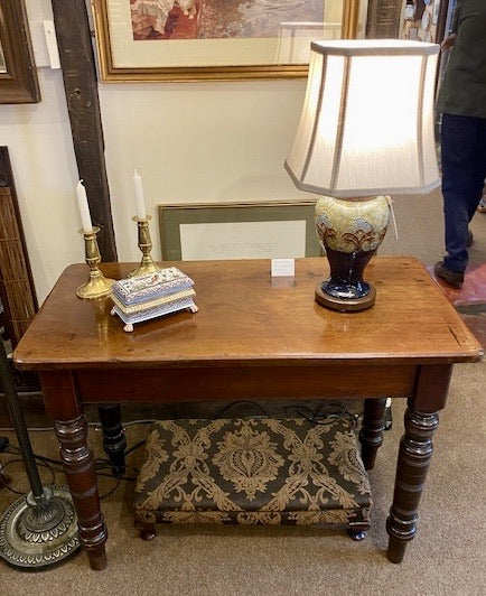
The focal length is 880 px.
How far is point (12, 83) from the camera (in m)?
2.296
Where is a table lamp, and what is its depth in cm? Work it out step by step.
Pixel: (364, 149)
Edge pixels: (337, 308), (380, 39)
Span in the image = √((380 - 337)² + (308 - 39)²) = 272 px
Physical span ≈ 58.8 cm
Depth = focal length · physical span / span in the image = 880 · 58.8 / 272 = 190.2 cm
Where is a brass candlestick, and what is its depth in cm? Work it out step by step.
Pixel: (95, 275)
Edge pixels: (93, 225), (95, 298)
Span in the image = √((95 - 93)² + (298 - 225)²) = 73 px
Physical span ≈ 18.1 cm
Depth = focal length · physical span / span in the image = 880 · 18.1 / 73 = 218.2 cm
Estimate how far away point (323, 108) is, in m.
1.893
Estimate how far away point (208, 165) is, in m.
2.481
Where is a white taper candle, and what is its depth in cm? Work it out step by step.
Pixel: (83, 207)
Edge pixels: (80, 180), (87, 232)
Span in the image = √((87 - 80)² + (232 - 180)²) = 52 px
Physical span ≈ 12.7 cm
Depth = focal length · physical span / span in the image = 880 · 12.7 / 52 = 214.9 cm
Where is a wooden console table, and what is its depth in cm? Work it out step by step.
Pixel: (252, 361)
Edge pixels: (20, 368), (480, 354)
Span in the image = √((480 - 20)² + (368 - 354)²) = 460 px
Physical span ≈ 105.7 cm
Depth = focal length · physical span / span in the image = 880 · 105.7 / 460 = 202.2 cm
